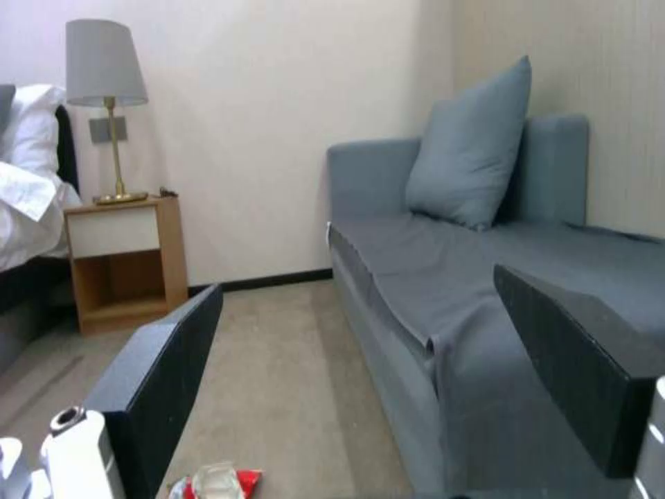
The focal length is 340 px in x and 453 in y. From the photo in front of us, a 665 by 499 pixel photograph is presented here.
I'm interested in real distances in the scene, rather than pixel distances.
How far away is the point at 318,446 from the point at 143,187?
151.3cm

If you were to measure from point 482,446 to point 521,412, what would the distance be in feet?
0.211

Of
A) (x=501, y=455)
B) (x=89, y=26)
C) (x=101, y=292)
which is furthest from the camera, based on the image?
(x=101, y=292)

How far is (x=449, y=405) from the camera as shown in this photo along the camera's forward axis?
17.87 inches

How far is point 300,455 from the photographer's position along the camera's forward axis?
31.98 inches

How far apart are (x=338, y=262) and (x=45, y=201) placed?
109.0 cm

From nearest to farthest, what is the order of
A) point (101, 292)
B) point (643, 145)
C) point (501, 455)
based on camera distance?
point (501, 455)
point (643, 145)
point (101, 292)

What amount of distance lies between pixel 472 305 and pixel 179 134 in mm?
1708

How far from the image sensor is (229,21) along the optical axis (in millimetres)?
1771

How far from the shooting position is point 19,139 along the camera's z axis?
4.912 ft

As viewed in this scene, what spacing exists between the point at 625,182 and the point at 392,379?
889mm

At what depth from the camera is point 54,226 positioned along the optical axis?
1.356m

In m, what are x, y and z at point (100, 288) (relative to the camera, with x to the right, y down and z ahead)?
(-1.160, 0.159, 1.693)

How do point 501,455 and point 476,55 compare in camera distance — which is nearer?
point 501,455

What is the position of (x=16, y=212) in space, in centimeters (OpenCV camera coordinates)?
(-112.7, -9.1, 120.8)

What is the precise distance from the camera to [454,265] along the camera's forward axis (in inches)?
32.69

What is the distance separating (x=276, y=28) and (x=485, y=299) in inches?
64.29

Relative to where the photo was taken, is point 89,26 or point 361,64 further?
point 361,64

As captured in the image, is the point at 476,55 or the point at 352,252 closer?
the point at 352,252

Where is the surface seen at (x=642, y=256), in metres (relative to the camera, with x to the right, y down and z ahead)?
(0.706, 0.018, 0.771)

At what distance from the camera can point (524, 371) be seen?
464 millimetres

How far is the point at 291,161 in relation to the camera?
1.913 m

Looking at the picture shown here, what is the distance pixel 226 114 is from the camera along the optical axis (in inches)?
72.17
